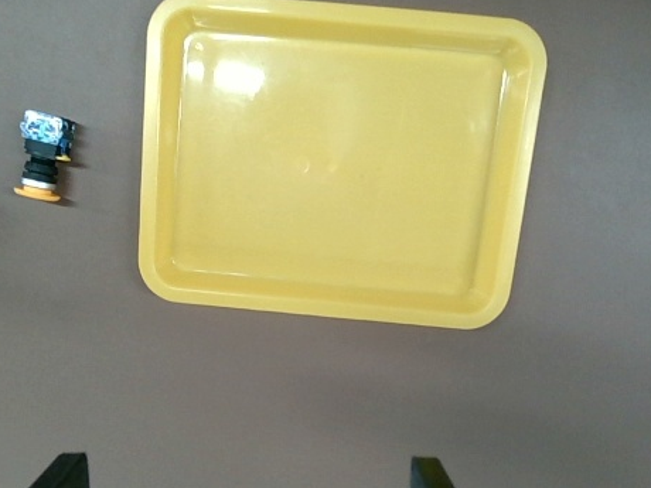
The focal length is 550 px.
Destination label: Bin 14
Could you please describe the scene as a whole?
An empty yellow tray with rounded corners rests on a plain greyish-brown surface. To its left lies a small component with a black body, an orange end and a patterned blue and white part. Two dark gripper tips are visible at the bottom edge of the view.

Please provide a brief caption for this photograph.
Empty yellow tray beside a small component

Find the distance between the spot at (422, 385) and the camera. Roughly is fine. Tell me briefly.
Estimated at 53 centimeters.

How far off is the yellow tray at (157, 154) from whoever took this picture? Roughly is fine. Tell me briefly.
Looks like 47 centimeters.

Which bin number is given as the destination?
The destination is bin 14.

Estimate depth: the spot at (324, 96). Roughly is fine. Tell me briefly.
The spot at (324, 96) sits about 50 centimeters away.

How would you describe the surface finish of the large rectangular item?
It has a smooth, glossy finish that shows bright reflections of light.

